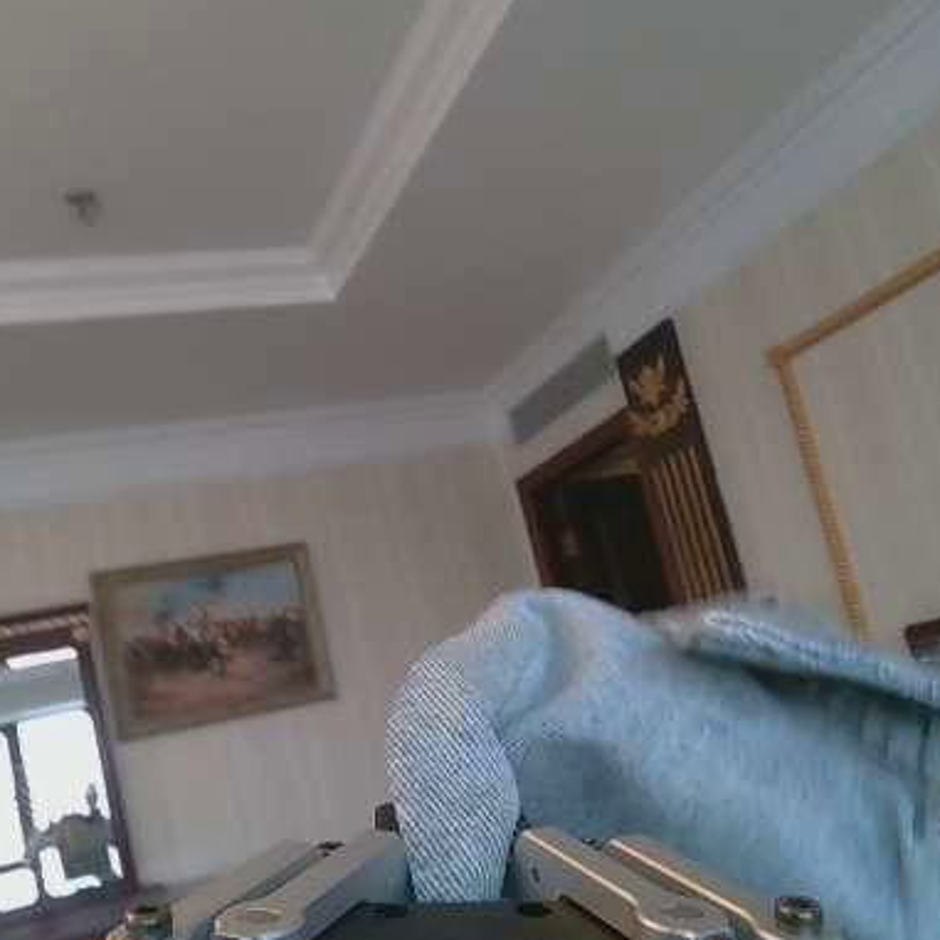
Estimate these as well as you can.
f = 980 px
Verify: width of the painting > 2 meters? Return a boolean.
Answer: false
